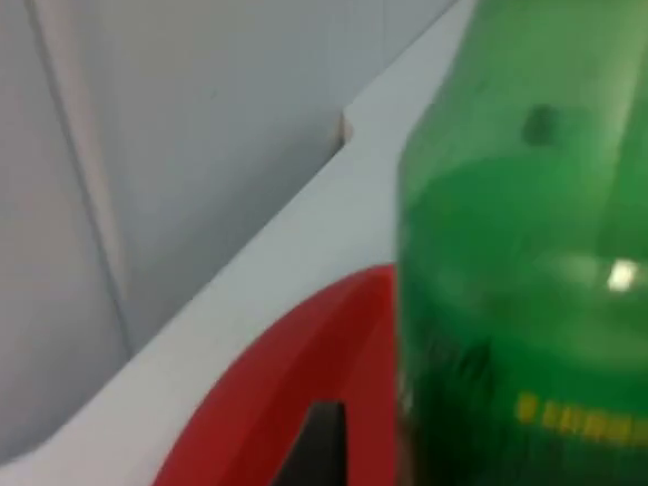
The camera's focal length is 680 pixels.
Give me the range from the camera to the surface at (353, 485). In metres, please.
Looks like 0.236 metres.
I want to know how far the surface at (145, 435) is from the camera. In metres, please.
Roughly 0.264 metres from the viewpoint.
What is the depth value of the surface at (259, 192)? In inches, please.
Roughly 18.0 inches.
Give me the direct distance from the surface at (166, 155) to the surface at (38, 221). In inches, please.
Estimated: 3.5 inches.
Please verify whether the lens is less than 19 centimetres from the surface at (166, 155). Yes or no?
No
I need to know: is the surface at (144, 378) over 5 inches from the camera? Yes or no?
Yes
